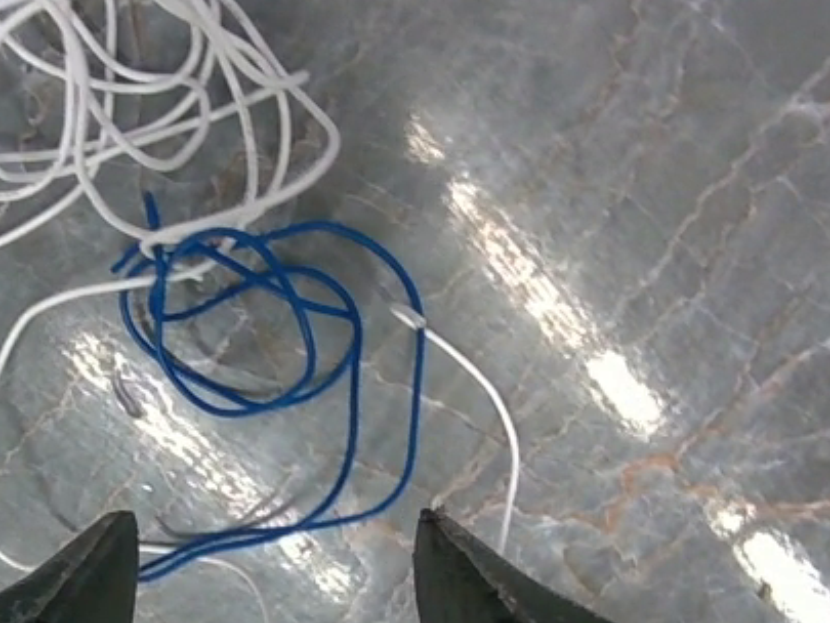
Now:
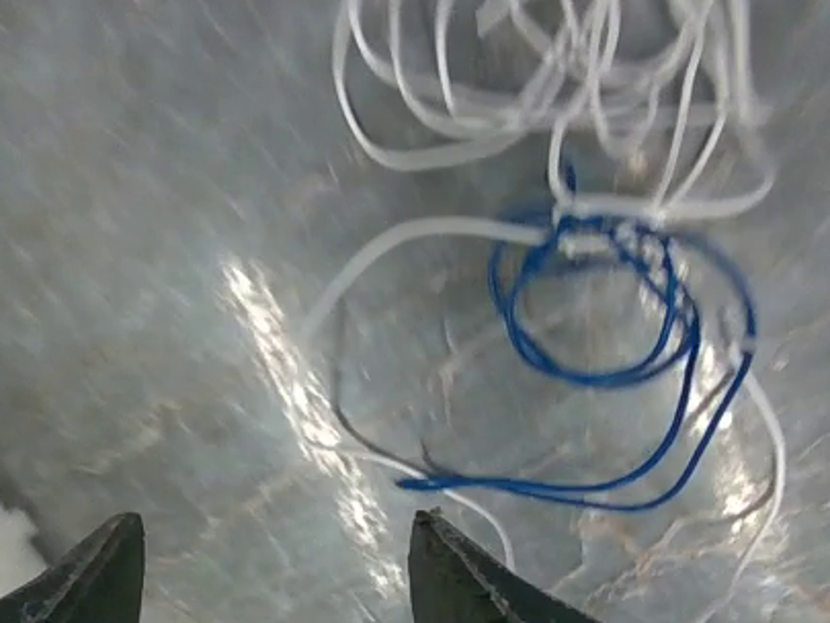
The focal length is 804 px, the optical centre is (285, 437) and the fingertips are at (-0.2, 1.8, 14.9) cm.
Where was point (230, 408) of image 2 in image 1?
out of view
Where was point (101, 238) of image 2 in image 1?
out of view
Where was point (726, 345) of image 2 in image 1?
[394, 313]
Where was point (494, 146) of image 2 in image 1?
[61, 202]
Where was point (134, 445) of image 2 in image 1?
out of view
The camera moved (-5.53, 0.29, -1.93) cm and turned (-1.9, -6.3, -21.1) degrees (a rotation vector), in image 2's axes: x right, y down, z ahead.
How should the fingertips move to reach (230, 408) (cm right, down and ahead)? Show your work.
In image 1: out of view, so can't triangulate
Estimated depth ≈ 24.9 cm
Right of the camera = (x − centre x) × depth / focal length = (230 − 285) × 24.9 / 804 = -1.7 cm
Down from the camera = (y − centre y) × depth / focal length = (408 − 437) × 24.9 / 804 = -0.9 cm
Offset = (right, down, depth) − fingertips = (-1.7, -0.9, 24.9) − (-0.2, 1.8, 14.9) = (-1.5, -2.7, 10.0) cm
Is that point where the fingertips would close? no
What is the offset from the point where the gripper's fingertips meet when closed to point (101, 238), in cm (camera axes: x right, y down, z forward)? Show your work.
In image 1: out of view, so can't triangulate
Estimated depth ≈ 24.2 cm
Right of the camera = (x − centre x) × depth / focal length = (101 − 285) × 24.2 / 804 = -5.5 cm
Down from the camera = (y − centre y) × depth / focal length = (238 − 437) × 24.2 / 804 = -6.0 cm
Offset = (right, down, depth) − fingertips = (-5.5, -6.0, 24.2) − (-0.2, 1.8, 14.9) = (-5.3, -7.8, 9.3) cm
Is that point where the fingertips would close? no
